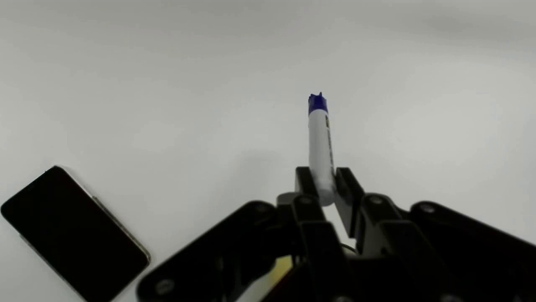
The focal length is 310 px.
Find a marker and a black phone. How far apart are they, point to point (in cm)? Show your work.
Marker: at (320, 153), depth ~ 18.5 cm
Black phone: at (68, 227), depth ~ 32.0 cm
Offset in the image plane ~ 25.3 cm
Depth offset = 32.0 - 18.5 = 13.5 cm
Straight-line distance = sqrt(offset in the image plane**2 + depth offset**2) = sqrt(25.3**2 + 13.5**2) = 28.7 cm
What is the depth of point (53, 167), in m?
0.33
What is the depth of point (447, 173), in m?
0.45
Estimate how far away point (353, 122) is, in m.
0.42
